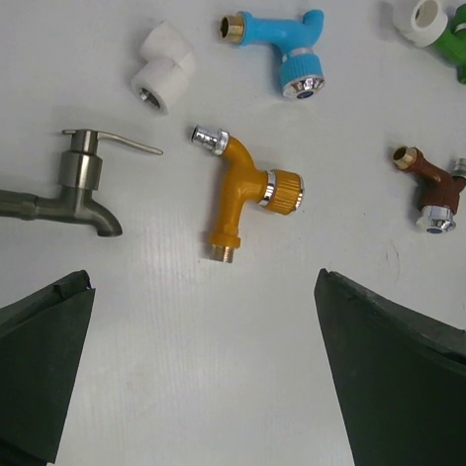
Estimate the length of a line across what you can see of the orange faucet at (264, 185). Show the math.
Physical span ≈ 7.1 cm
Opposite edges: (221, 193), (302, 179)
Span in pixels = √((302 − 221)² + (193 − 179)²) = 82 px
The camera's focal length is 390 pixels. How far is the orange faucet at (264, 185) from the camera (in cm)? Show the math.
Distance from the camera = focal length × physical span ÷ span in pixels = 390 × 7.1 ÷ 82 = 33.8 cm
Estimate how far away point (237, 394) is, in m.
0.354
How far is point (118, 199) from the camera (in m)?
0.311
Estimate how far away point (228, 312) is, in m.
0.349
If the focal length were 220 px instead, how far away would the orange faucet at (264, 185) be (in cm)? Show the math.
Distance from the camera = focal length × physical span ÷ span in pixels = 220 × 7.1 ÷ 82 = 19.0 cm
